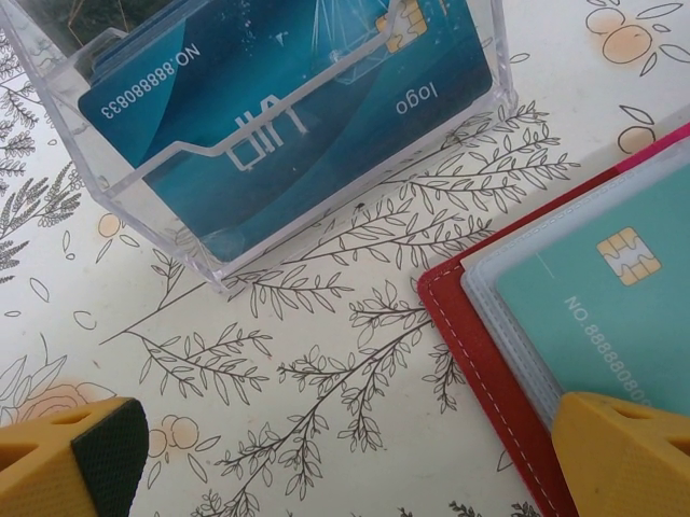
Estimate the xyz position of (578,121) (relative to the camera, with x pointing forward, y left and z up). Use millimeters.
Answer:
(118, -67, 39)

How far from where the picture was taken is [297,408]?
120 millimetres

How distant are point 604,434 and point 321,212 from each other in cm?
8.6

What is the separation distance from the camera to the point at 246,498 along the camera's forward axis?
118mm

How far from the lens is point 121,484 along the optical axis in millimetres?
85

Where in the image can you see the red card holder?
(487, 361)

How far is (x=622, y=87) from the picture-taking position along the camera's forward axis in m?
0.117

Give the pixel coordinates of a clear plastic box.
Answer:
(140, 205)

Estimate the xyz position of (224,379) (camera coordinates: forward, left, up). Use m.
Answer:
(0.128, 0.035, -0.036)

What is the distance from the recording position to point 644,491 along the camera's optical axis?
67 mm

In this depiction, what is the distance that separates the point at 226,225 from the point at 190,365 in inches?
1.86

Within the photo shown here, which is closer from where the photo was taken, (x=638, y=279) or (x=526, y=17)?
(x=638, y=279)

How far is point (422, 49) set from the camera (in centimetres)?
10.5

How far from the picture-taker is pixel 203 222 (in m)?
0.115

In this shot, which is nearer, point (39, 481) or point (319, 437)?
point (39, 481)

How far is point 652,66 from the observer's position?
0.380 ft

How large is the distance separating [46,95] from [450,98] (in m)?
0.100

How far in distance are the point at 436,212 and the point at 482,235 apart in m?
0.014

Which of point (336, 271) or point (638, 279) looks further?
point (336, 271)
